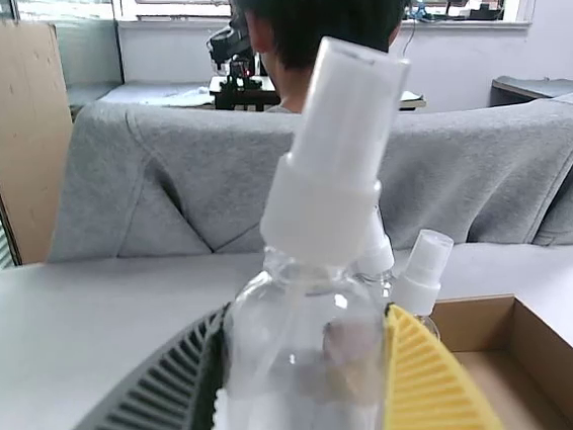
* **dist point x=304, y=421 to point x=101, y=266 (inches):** 17.4
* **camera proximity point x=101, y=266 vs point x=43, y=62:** point x=101, y=266
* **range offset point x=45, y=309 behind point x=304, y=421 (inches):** 12.8
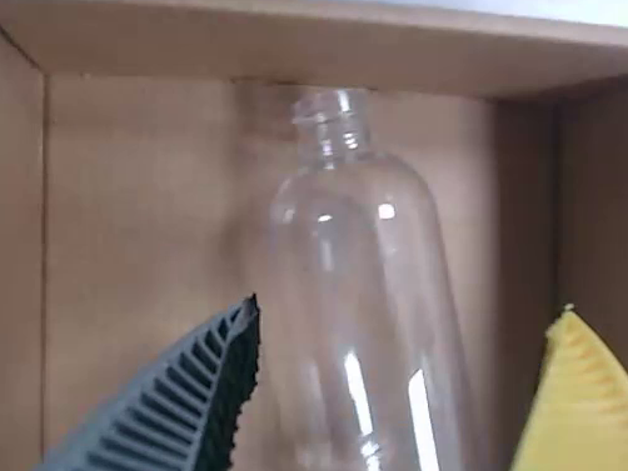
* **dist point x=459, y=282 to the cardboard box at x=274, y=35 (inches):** 3.6
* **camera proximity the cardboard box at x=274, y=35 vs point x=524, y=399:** cardboard box at x=274, y=35
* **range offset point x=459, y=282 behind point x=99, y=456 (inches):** 3.5
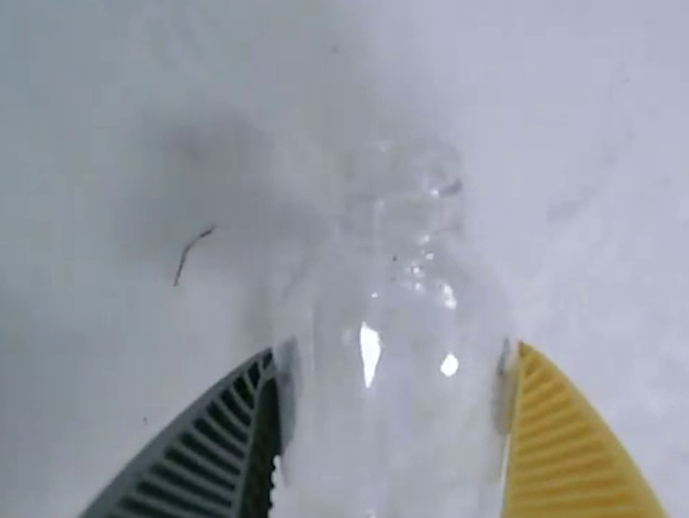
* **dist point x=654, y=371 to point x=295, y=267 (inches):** 3.4
